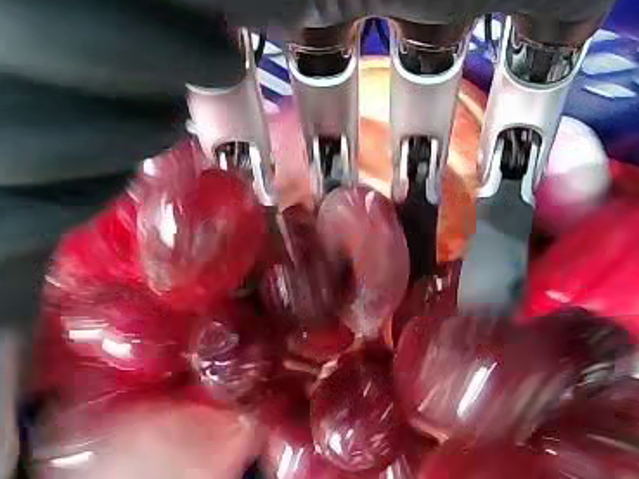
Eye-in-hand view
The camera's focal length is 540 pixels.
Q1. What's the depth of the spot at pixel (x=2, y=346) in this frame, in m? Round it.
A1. About 0.09 m.

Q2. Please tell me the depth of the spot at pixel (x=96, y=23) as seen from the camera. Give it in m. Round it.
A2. About 0.05 m.

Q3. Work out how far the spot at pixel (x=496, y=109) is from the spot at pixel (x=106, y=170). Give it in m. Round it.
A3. About 0.10 m.

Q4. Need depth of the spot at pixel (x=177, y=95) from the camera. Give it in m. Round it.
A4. About 0.06 m.

